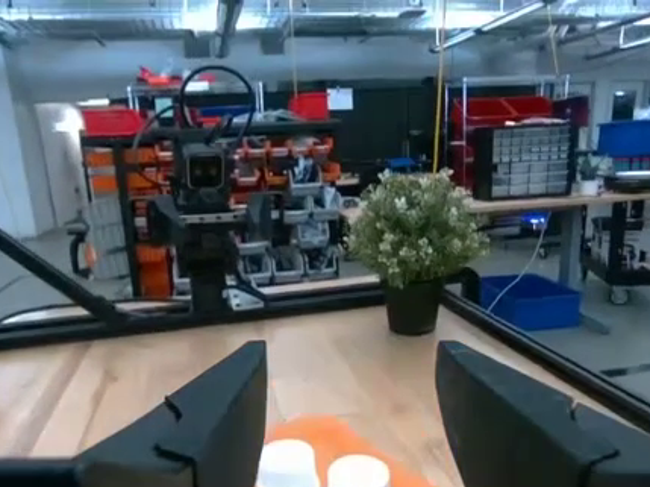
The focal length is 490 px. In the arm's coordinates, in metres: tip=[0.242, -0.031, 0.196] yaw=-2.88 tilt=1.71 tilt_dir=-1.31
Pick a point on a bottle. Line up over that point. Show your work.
Bottle: at (358, 475)
Spot straight below the gripper: below the picture
Offset right in the picture ≈ 0.012 m
Offset up in the picture ≈ 0.149 m
Picture right, in the arm's axes = (cos(yaw), sin(yaw)) = (cos(-2.88), sin(-2.88)) = (-0.966, -0.259)
Picture up, in the arm's axes = (-sin(yaw), cos(yaw)) = (0.259, -0.966)
Move = offset right × picture right + offset up × picture up = 0.012 × (-0.966, -0.259) + 0.149 × (0.259, -0.966) = (0.027, -0.147) m
Goal = tip + move = (0.242, -0.031) + (0.027, -0.147) = (0.269, -0.178) m
Distance to move = √(0.027² + (-0.147)²) = 0.149 m
Lined up before moving (within 0.02 m)? 0.149 ≥ 0.02, so no
